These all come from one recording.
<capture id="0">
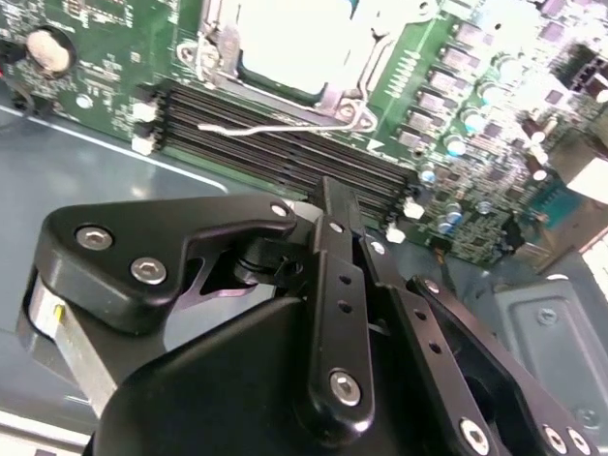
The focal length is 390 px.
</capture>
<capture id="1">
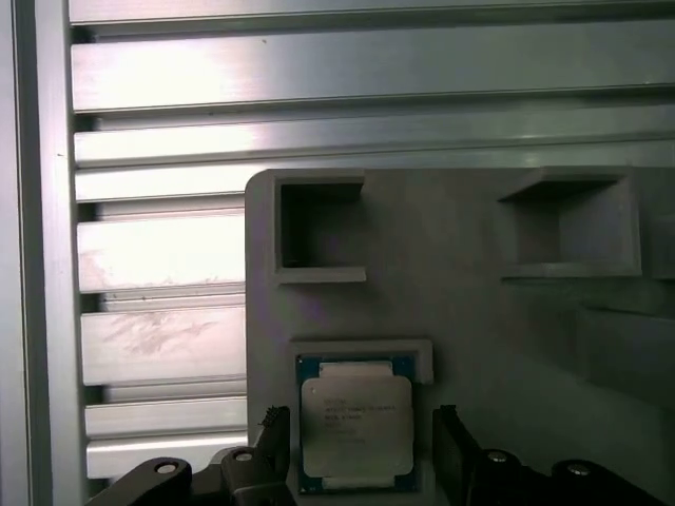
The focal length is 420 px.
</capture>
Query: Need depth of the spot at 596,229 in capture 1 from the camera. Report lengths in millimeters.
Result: 154
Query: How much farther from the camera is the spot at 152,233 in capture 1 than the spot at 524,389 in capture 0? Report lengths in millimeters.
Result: 91
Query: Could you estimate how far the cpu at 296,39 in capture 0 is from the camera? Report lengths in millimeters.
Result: 167
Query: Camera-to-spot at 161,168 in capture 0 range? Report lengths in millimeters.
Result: 220
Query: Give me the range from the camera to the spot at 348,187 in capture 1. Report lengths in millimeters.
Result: 149
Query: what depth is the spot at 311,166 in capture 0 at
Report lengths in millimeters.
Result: 218
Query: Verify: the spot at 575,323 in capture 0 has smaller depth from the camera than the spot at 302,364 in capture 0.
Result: No.
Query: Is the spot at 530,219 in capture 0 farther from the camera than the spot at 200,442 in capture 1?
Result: Yes.
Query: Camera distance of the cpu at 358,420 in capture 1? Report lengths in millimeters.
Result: 160
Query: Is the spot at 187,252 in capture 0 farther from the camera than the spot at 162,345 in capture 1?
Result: No.
